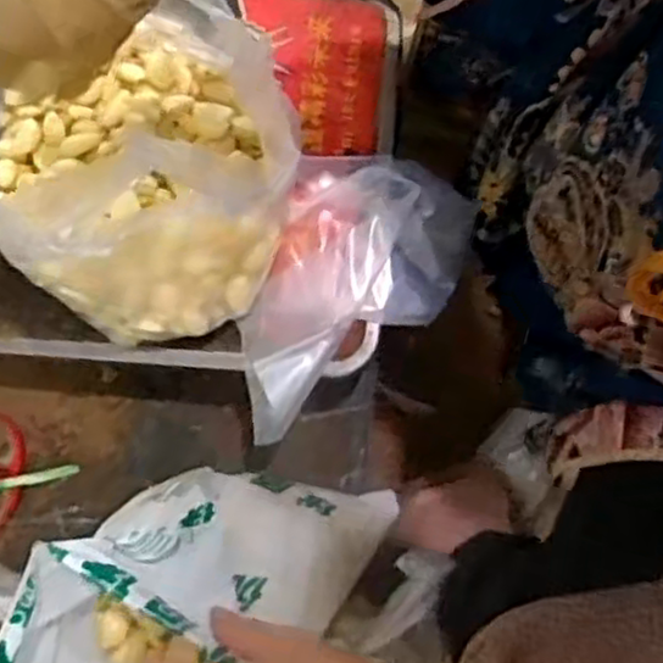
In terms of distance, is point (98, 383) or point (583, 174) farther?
point (98, 383)

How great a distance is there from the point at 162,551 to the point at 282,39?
38.0 centimetres

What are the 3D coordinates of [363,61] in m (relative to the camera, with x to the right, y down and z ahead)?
(0.024, -0.200, 0.608)

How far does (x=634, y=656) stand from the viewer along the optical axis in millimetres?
356

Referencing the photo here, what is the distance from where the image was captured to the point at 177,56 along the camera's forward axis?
0.580 metres

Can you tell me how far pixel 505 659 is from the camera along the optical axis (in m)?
0.359

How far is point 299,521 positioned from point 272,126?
272mm

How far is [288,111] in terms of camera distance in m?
0.580

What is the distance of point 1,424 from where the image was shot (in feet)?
2.256

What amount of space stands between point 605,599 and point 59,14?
367 millimetres

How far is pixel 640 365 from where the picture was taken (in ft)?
1.636

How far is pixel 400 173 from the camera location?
1.952ft

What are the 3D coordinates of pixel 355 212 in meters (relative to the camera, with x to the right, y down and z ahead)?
(0.017, -0.086, 0.599)

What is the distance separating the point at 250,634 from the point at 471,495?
0.371 metres

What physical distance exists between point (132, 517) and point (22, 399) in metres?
0.192

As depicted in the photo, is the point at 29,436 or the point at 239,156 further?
the point at 29,436

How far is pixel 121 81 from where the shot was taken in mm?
578

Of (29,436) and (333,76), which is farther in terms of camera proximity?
(29,436)

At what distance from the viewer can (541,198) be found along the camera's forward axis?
1.771 feet

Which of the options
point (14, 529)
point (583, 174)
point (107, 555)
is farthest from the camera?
point (14, 529)

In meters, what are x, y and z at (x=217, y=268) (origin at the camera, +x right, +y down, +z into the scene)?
(-0.076, -0.043, 0.560)

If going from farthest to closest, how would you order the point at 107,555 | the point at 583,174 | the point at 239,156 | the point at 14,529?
the point at 14,529 > the point at 239,156 > the point at 583,174 > the point at 107,555

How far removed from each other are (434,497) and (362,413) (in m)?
0.107
